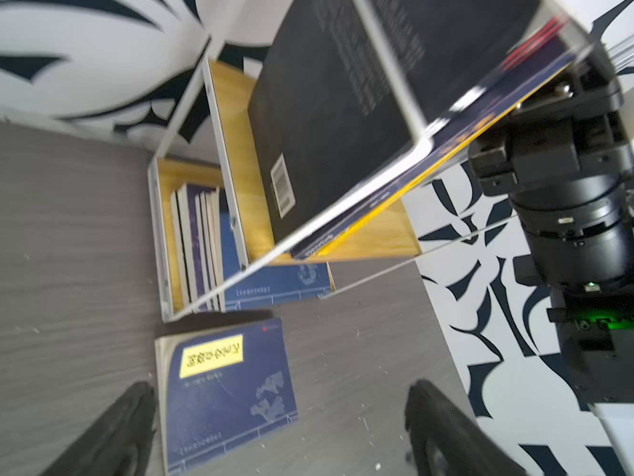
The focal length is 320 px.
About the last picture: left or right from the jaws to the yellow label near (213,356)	left
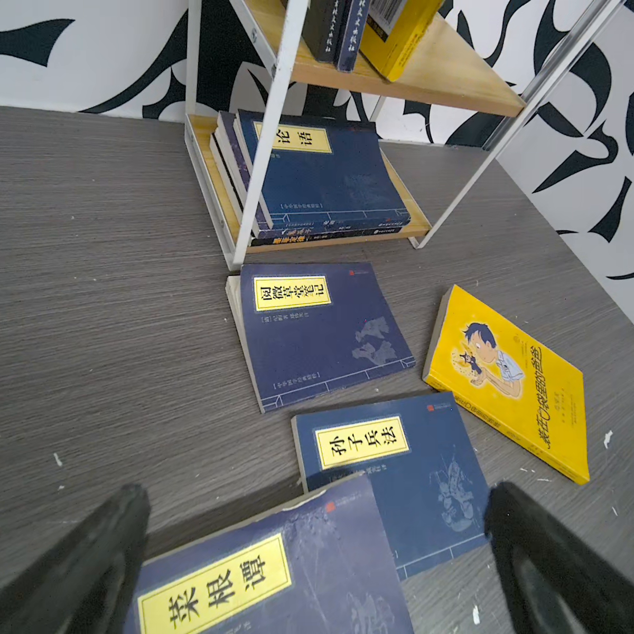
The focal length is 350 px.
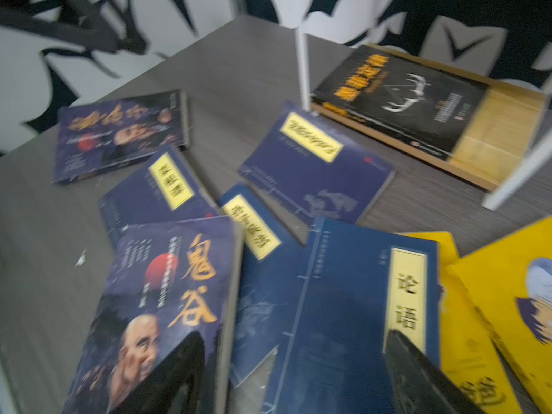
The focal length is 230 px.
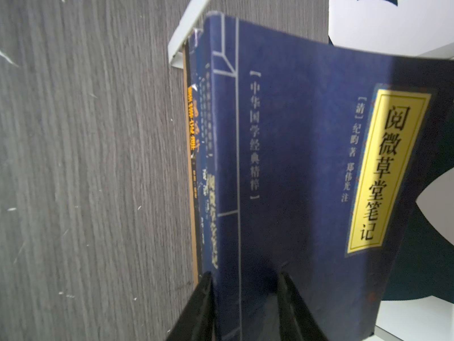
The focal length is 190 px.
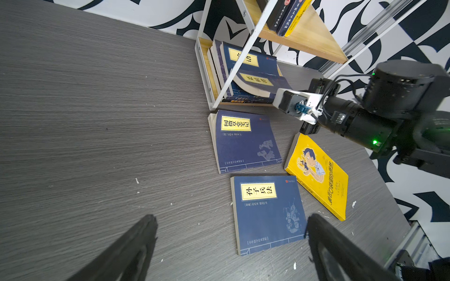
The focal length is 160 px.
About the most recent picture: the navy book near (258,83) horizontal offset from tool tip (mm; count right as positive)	70
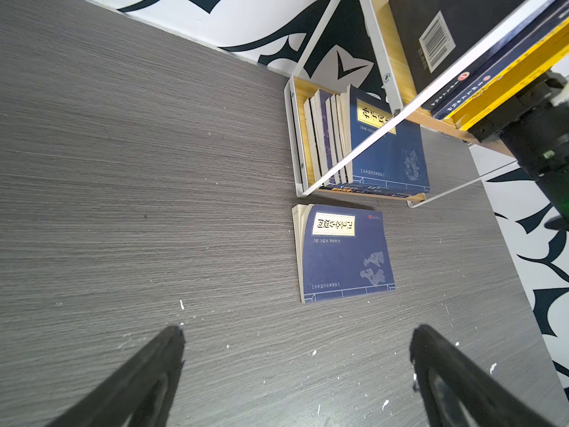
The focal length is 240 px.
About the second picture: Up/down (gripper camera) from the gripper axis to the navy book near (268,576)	down
